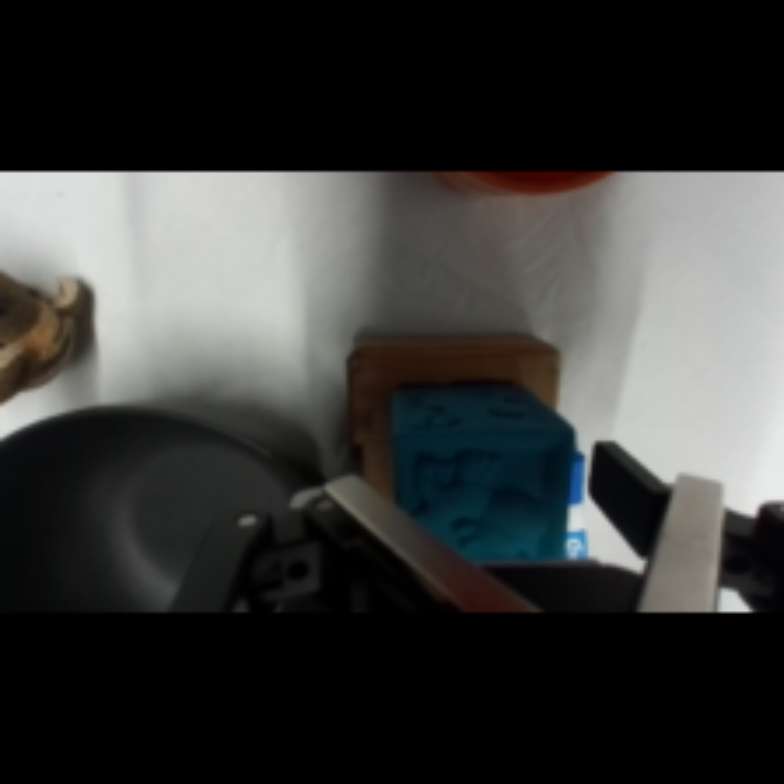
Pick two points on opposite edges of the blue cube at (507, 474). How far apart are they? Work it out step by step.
Real size: about 5.6 cm
Edge pixels: (397, 474), (572, 474)
Apparent size = 572 - 397 = 175 px
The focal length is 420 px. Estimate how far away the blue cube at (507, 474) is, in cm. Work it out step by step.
Distance = focal length * real size / apparent size = 420 * 5.6 / 175 = 13.4 cm
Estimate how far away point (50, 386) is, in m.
0.213
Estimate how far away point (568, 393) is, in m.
0.213
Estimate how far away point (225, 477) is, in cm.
22.5
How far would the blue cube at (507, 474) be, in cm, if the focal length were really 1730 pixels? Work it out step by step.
Distance = focal length * real size / apparent size = 1730 * 5.6 / 175 = 55.4 cm
